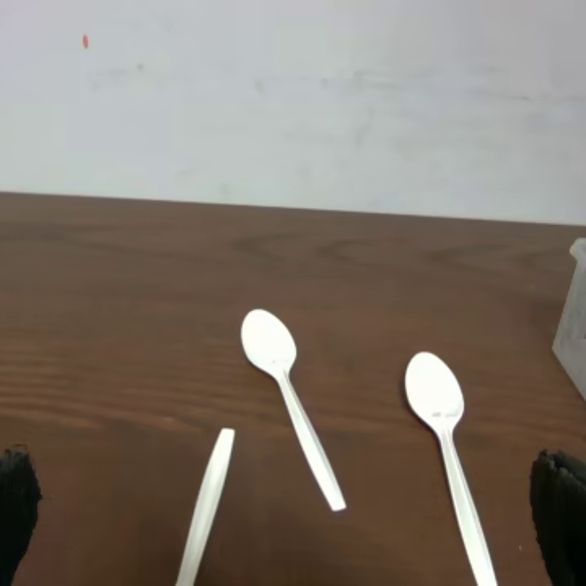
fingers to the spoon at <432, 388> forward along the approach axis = 0.22 m
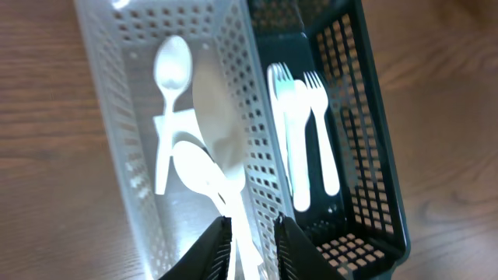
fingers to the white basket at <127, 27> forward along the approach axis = 0.18 m
